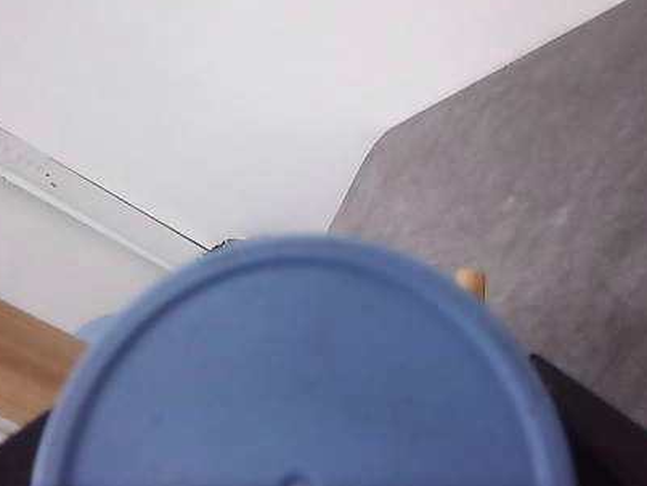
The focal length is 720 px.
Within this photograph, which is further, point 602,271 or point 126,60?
point 126,60

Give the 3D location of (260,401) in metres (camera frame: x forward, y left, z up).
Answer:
(0.082, 0.007, -0.018)

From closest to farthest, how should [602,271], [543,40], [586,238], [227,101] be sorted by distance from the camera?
1. [602,271]
2. [586,238]
3. [543,40]
4. [227,101]

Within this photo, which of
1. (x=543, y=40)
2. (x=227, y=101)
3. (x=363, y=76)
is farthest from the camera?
(x=227, y=101)

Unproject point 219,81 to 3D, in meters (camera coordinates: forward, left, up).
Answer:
(1.134, 0.164, 0.256)

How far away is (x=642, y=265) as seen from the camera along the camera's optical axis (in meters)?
0.430

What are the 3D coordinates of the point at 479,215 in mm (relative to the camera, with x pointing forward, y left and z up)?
(644, -138, 24)

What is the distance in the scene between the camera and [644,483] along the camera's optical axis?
0.281 feet

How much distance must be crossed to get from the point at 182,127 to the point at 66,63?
255 millimetres

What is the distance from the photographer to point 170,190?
70.99 inches

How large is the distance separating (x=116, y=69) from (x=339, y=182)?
0.453 metres

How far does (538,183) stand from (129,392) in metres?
0.540

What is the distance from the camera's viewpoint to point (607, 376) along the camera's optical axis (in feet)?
1.341

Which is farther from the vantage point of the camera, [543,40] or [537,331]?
[543,40]

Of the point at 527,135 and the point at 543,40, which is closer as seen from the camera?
the point at 527,135

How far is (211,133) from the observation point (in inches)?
53.00

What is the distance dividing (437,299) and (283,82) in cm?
99.0

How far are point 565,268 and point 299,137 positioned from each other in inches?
29.04

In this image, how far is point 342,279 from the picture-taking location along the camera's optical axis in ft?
0.277

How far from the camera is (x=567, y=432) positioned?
0.326 feet

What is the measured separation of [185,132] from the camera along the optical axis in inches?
55.44

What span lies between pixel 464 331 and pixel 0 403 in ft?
0.454

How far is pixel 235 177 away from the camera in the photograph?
1.492 meters
